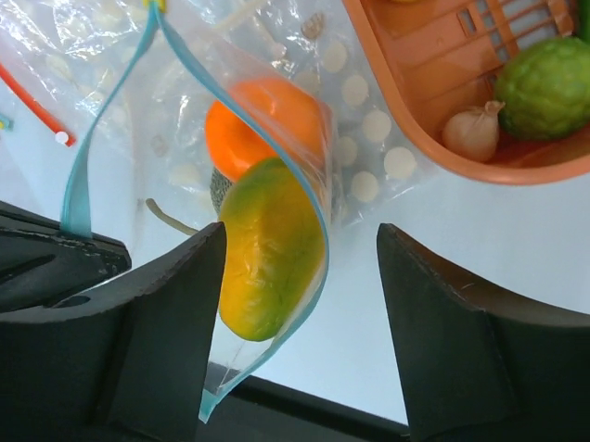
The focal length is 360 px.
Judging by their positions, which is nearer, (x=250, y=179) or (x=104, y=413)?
(x=104, y=413)

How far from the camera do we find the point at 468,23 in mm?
272

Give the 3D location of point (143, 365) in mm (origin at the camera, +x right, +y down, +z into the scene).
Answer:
(-35, 33, 83)

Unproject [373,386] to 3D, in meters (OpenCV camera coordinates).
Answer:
(0.083, 0.177, 0.384)

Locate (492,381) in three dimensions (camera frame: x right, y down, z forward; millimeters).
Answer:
(37, 30, 67)

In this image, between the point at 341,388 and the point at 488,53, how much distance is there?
345mm

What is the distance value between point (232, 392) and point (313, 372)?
104 mm

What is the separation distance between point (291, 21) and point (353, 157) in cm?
13.4

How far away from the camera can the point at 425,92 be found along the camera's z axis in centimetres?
28.6

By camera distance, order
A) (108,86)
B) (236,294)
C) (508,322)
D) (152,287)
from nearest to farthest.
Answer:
1. (508,322)
2. (152,287)
3. (236,294)
4. (108,86)

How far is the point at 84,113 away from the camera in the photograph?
1.456 feet

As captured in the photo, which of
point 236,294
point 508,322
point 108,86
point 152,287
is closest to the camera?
point 508,322

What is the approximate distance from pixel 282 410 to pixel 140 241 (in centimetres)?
26.1

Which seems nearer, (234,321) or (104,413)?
(104,413)

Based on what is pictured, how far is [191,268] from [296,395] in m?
0.351

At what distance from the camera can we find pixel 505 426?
0.216ft

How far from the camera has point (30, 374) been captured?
0.170 feet

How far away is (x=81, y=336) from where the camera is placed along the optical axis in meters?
0.061

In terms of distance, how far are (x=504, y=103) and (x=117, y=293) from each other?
0.264 meters

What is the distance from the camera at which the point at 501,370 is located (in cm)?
6.4

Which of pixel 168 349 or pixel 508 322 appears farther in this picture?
pixel 168 349

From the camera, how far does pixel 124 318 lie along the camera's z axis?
7.4 cm

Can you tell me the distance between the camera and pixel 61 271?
0.173 meters
